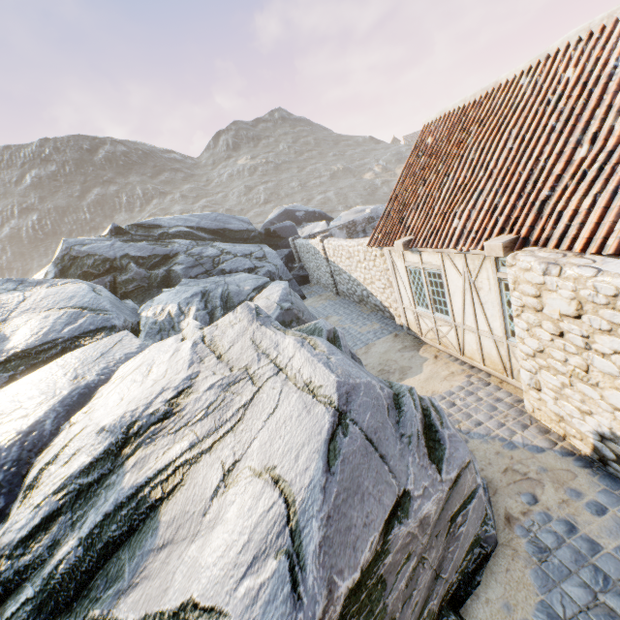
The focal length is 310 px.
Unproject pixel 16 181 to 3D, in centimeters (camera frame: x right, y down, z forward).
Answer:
(-7013, -3072, 7419)

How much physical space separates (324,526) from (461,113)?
389 inches

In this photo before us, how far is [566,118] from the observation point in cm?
524

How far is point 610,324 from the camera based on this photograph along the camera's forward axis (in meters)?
3.60

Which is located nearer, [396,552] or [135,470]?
[396,552]

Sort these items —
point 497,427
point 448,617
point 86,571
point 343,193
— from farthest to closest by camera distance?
point 343,193
point 497,427
point 448,617
point 86,571

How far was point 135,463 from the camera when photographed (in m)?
3.33

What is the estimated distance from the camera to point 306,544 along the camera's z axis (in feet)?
6.94

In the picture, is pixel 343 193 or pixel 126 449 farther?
pixel 343 193

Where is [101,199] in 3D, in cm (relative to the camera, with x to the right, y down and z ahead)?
(-5072, -2695, 7531)

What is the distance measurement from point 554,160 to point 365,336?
6.99m

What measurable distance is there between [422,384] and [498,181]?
15.1 ft

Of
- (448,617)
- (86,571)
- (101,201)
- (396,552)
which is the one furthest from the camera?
(101,201)

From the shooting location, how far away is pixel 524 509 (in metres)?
4.27

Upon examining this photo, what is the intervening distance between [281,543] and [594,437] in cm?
481

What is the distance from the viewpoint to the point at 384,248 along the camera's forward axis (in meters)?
9.41

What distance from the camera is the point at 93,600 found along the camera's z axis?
8.76ft

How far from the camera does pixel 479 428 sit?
18.9 ft

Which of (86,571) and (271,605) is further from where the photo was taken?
(86,571)

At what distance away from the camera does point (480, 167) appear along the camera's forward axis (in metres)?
6.68

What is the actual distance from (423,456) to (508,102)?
304 inches

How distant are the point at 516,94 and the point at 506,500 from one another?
7.75 metres

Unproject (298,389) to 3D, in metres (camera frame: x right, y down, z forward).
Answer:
(-0.12, 0.87, 3.36)
